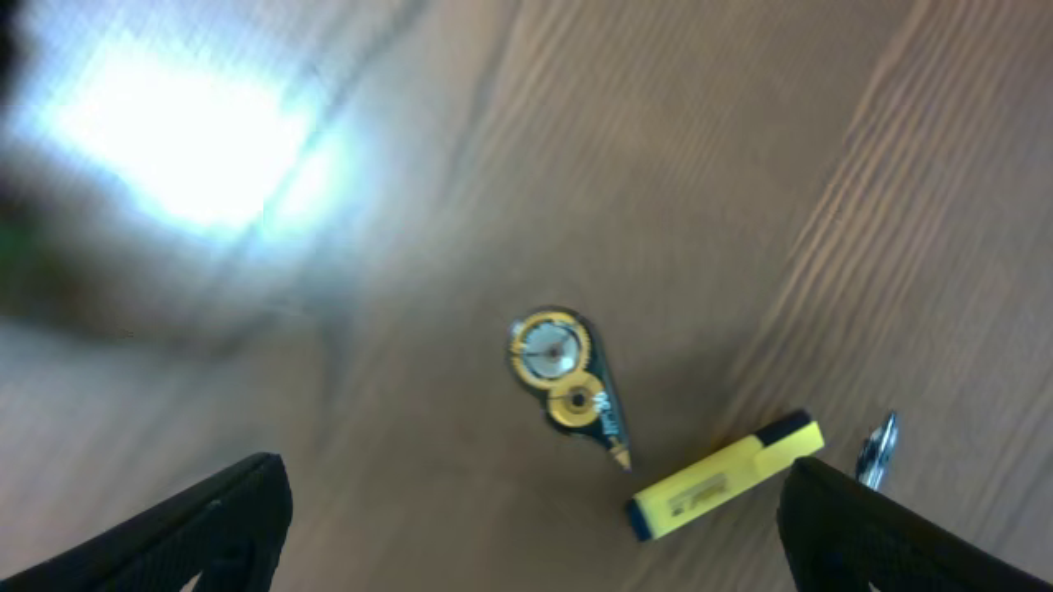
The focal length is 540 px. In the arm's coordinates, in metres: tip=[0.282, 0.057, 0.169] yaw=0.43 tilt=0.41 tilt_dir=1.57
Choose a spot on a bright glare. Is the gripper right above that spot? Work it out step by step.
Bright glare: at (188, 129)
Going straight down, the gripper lands at: (465, 332)
Error right in the picture ≈ -0.128 m
Error up in the picture ≈ 0.097 m
Picture right, in the arm's axes = (cos(yaw), sin(yaw)) = (cos(0.43), sin(0.43)) = (0.909, 0.417)
Picture up, in the arm's axes = (-sin(yaw), cos(yaw)) = (-0.417, 0.909)
Move = error right × picture right + error up × picture up = -0.128 × (0.909, 0.417) + 0.097 × (-0.417, 0.909) = (-0.157, 0.035) m
Target = tip + move = (0.282, 0.057) + (-0.157, 0.035) = (0.125, 0.092) m
Length of the move = √((-0.157)² + 0.035²) = 0.161 m
Lined up (within 0.02 m)? 0.161 ≥ 0.02, so no
